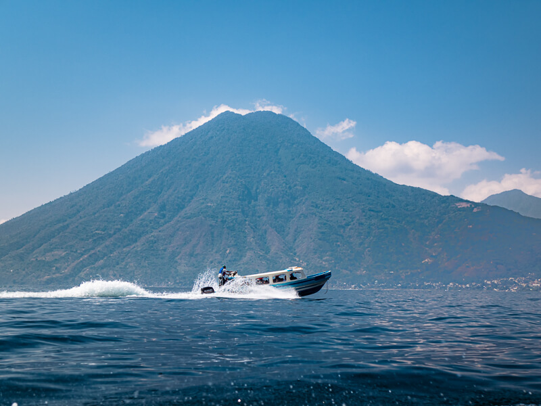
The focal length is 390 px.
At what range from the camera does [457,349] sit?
479 inches

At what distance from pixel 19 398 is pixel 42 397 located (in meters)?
0.36

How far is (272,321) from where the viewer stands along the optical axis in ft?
63.0

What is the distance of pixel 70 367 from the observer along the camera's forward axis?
29.8ft

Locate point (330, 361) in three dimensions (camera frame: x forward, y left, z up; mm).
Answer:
(10305, -1575, -4156)

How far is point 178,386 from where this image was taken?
7.83 m

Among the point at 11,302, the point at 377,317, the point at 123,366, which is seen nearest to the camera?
the point at 123,366

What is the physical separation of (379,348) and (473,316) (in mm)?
14711

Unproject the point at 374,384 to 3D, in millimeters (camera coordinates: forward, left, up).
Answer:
(8367, -2233, -3866)

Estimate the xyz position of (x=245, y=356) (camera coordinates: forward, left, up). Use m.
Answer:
(10.66, 0.69, -4.19)

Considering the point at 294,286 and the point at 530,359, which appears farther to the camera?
the point at 294,286

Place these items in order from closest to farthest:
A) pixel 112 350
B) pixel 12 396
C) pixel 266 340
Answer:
pixel 12 396
pixel 112 350
pixel 266 340

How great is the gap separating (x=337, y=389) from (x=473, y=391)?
2.78 metres

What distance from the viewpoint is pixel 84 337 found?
43.2 feet

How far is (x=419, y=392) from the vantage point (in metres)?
7.92

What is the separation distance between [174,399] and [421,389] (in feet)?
16.4

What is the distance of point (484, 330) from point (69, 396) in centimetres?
1629

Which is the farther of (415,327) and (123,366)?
(415,327)

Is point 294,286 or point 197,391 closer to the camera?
point 197,391

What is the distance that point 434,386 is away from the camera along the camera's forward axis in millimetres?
8320

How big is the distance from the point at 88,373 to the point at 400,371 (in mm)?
7090

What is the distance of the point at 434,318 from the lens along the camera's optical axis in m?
21.9

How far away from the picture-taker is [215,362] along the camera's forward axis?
994cm
